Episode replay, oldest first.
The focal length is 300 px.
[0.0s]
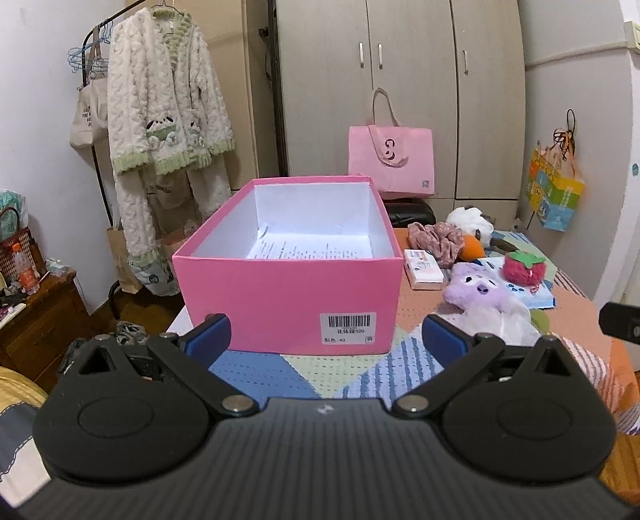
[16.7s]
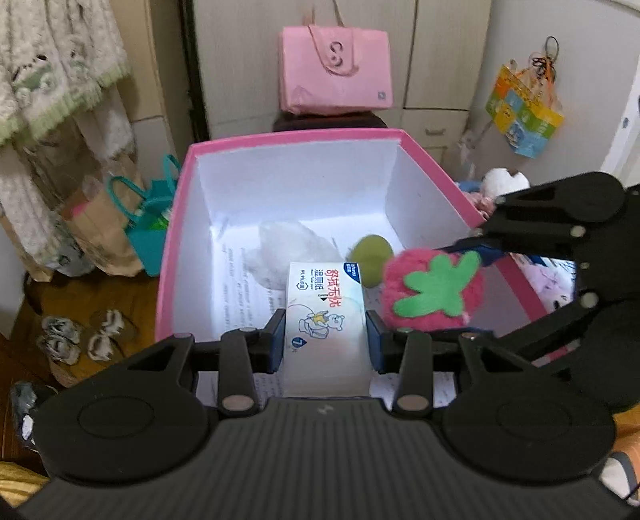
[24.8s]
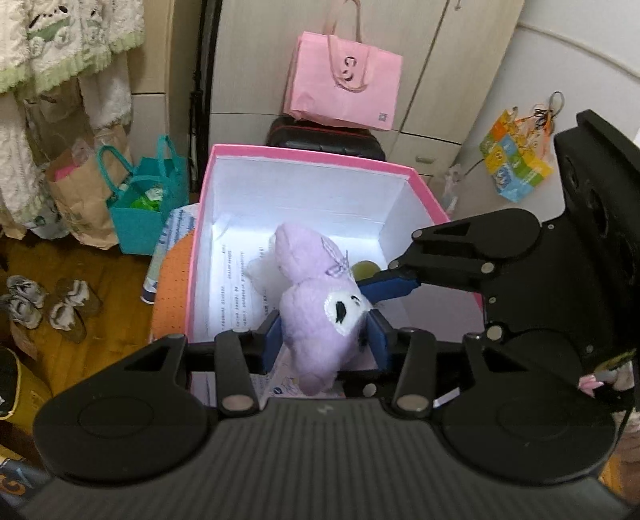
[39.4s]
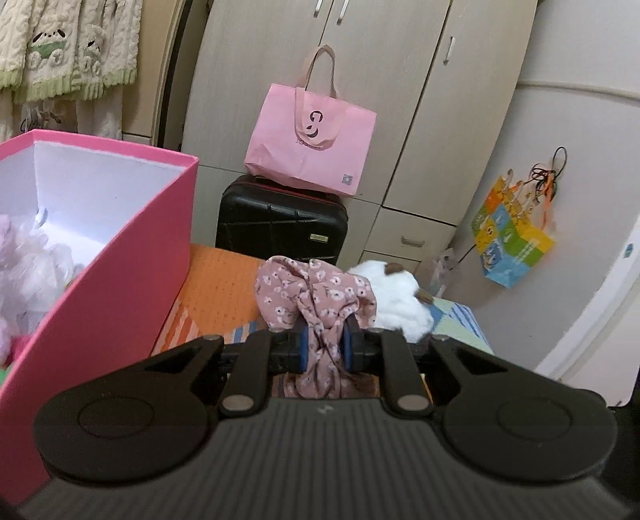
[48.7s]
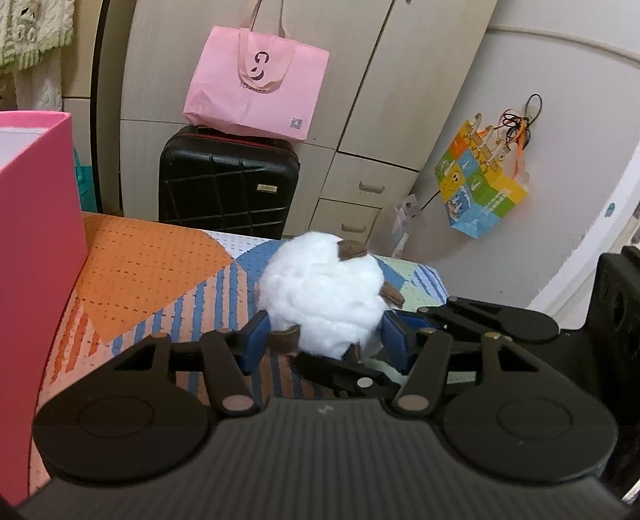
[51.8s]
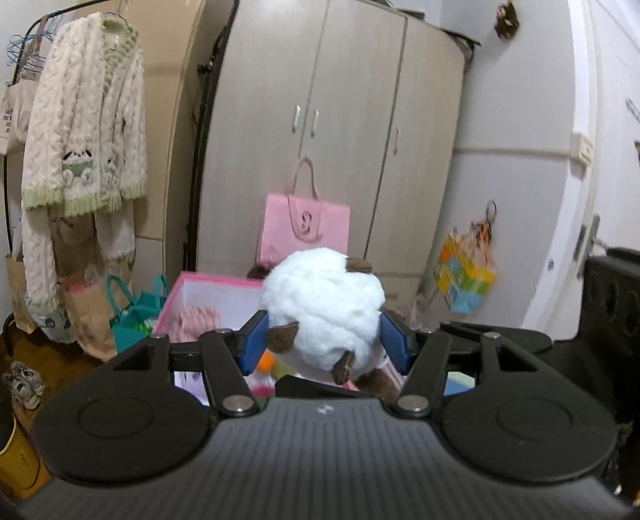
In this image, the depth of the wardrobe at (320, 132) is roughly 1090 millimeters.
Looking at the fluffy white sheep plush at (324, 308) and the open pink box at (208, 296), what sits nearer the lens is the fluffy white sheep plush.
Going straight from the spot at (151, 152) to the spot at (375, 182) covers 943 millimeters.
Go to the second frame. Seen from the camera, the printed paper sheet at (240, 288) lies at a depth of 268 millimeters.
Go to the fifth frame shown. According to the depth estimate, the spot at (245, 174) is 674 millimeters from the camera.
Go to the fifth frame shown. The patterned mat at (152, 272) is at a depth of 192 millimeters.
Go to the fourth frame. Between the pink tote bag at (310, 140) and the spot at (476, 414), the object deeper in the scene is the pink tote bag at (310, 140).
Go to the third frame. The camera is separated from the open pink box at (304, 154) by 269 millimeters.
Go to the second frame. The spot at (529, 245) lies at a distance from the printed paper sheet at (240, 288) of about 234 millimeters.
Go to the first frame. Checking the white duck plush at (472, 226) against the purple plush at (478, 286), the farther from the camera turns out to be the white duck plush.
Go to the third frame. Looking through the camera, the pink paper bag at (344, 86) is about 773 millimeters away.
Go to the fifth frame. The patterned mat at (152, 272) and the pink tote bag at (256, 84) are 604 millimeters apart.
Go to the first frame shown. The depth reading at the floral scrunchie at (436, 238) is 451 millimeters.
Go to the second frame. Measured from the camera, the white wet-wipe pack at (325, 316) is 150 millimeters away.
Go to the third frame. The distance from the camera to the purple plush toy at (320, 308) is 148 millimeters.
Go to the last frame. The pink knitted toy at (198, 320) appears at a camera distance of 360 millimeters.
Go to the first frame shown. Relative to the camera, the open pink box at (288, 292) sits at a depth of 252 millimeters.
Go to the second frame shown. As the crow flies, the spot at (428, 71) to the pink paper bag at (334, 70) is 425 millimeters.
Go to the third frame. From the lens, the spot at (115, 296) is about 882 millimeters away.
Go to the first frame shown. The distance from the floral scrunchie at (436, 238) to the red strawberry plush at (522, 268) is 156 millimeters.
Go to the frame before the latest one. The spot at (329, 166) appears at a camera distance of 974 millimeters.
